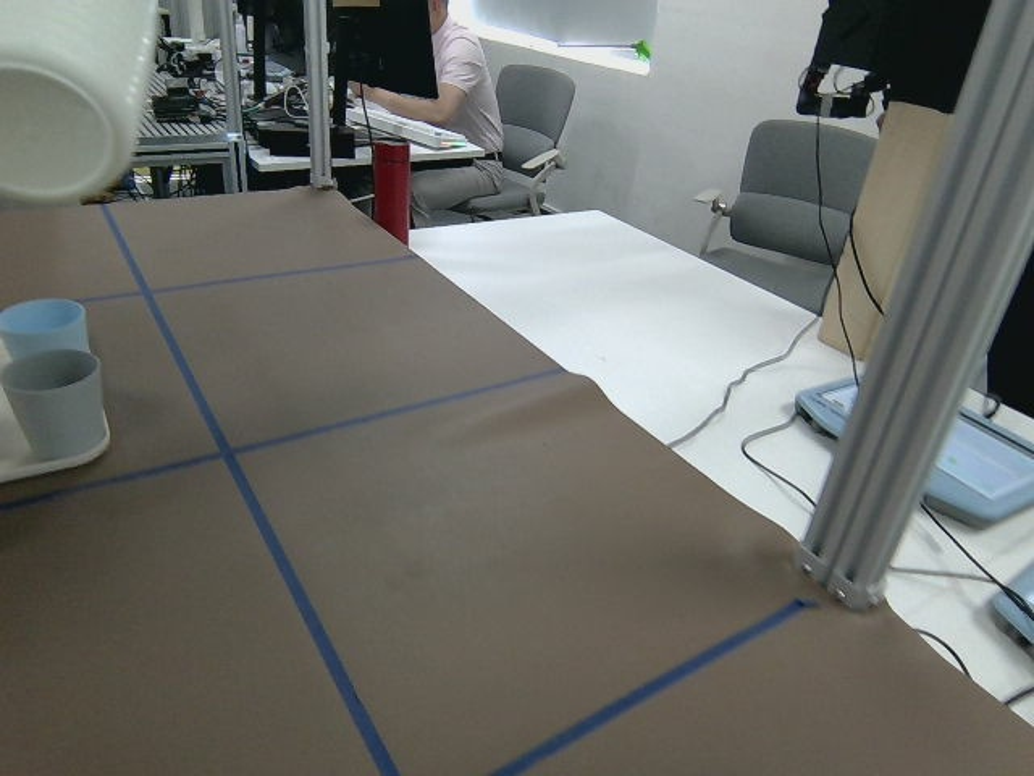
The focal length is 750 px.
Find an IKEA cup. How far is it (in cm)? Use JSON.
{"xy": [52, 387], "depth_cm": 67.5}
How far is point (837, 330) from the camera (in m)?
1.259
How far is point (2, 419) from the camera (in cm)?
72.0
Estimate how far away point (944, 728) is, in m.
0.510
